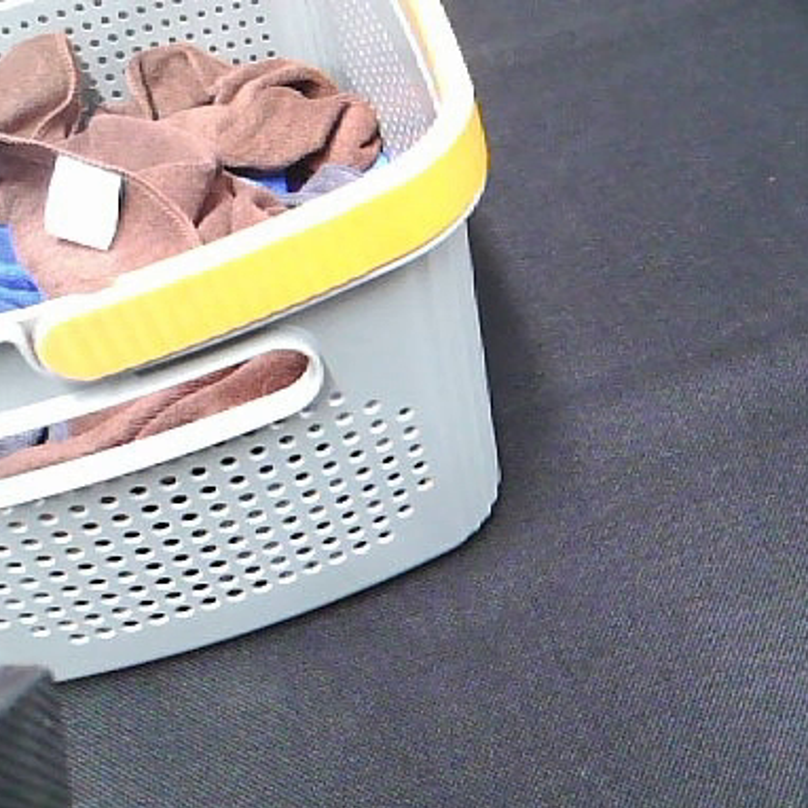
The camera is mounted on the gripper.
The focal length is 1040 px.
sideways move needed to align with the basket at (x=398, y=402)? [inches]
0.4 left
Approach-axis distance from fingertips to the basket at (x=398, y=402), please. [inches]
9.4
